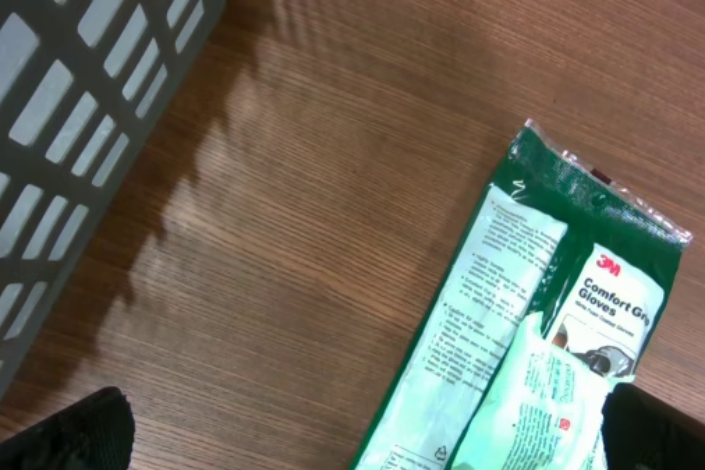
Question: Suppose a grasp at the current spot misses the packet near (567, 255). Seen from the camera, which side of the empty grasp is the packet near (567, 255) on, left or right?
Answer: Right.

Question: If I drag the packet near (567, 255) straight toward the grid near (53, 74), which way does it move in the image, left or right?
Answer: Left.

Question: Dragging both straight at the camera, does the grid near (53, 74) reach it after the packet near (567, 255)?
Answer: No.

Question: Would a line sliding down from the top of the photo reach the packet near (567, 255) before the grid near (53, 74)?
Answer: No.

